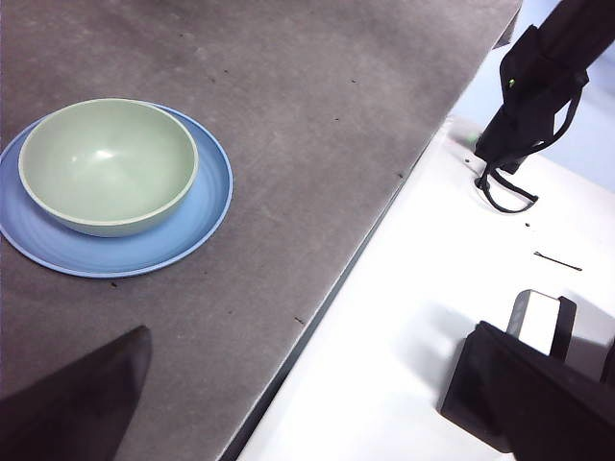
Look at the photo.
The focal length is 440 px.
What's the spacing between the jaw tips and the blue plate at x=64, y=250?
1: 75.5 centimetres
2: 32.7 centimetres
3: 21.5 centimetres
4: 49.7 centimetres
2
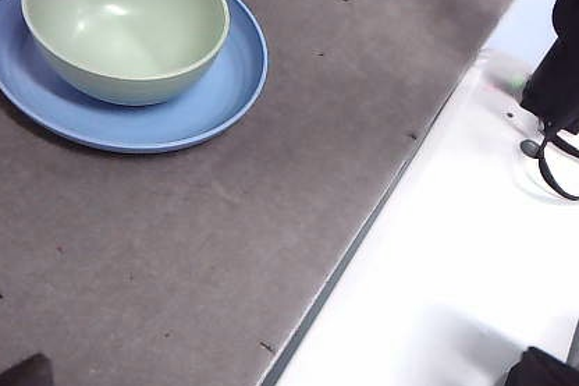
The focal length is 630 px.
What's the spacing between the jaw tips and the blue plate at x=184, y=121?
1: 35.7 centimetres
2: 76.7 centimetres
1
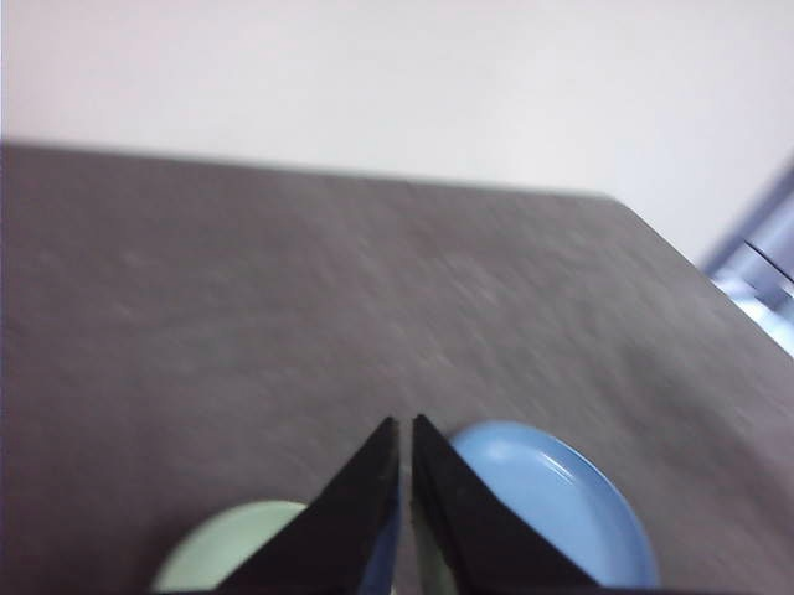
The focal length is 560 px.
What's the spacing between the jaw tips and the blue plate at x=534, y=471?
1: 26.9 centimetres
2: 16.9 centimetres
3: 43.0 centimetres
3
